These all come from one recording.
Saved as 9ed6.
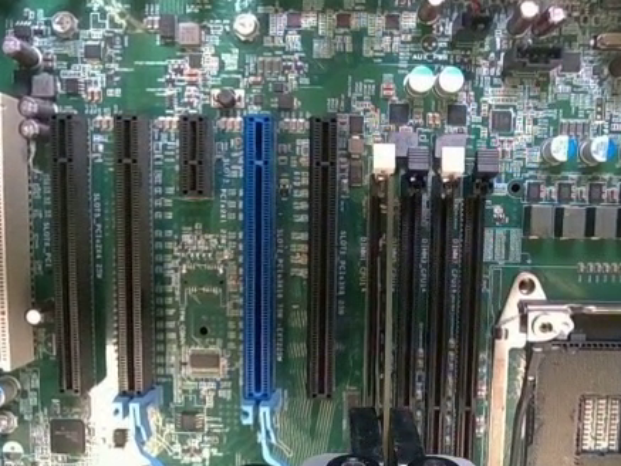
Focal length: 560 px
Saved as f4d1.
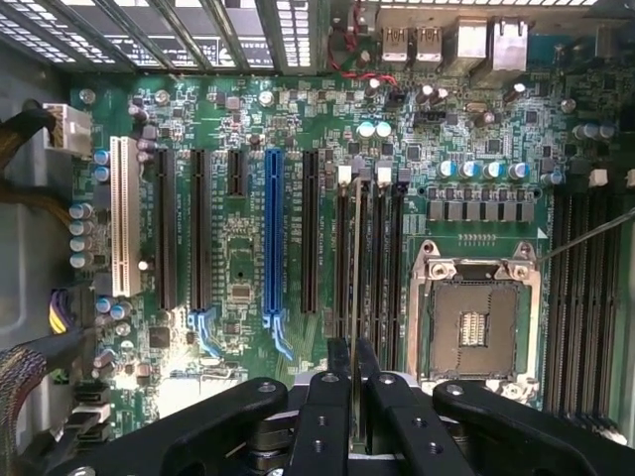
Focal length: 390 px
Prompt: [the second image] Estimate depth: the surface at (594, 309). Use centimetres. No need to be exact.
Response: Estimated at 22 centimeters.

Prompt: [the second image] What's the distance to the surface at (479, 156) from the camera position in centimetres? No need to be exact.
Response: The camera is 22 centimeters from the surface at (479, 156).

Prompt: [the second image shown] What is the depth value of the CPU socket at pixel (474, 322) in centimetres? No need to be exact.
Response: Somewhere near 22 centimeters.

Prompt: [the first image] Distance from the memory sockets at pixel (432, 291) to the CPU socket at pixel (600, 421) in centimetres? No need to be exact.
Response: That's roughly 7 centimeters.

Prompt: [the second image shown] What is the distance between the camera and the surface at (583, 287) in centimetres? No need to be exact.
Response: Looks like 22 centimeters.

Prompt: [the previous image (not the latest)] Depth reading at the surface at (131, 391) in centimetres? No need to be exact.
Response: Estimated at 18 centimeters.

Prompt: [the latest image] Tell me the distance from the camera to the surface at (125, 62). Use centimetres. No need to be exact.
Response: Around 20 centimeters.

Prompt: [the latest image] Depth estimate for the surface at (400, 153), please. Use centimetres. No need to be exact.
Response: Looks like 22 centimeters.

